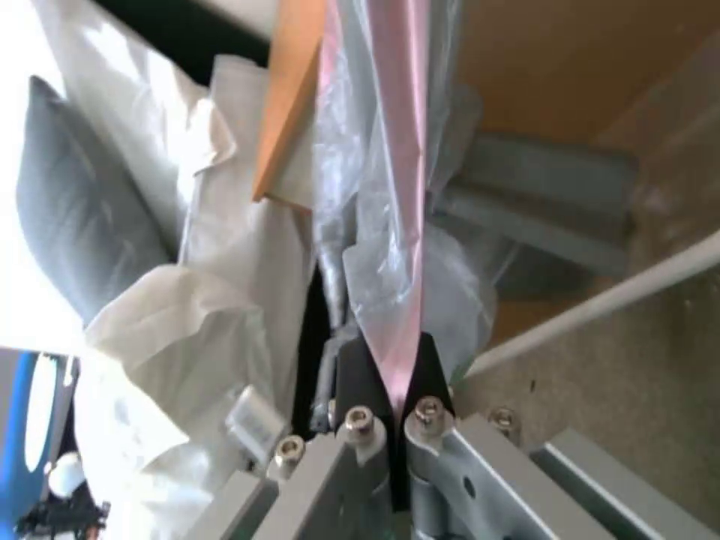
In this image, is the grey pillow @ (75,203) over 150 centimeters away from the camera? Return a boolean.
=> false
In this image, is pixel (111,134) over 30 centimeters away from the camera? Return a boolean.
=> true
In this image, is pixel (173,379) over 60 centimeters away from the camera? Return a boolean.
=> false
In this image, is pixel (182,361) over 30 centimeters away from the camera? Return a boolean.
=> true
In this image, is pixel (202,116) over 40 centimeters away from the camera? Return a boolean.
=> true
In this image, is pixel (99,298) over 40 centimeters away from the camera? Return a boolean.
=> true
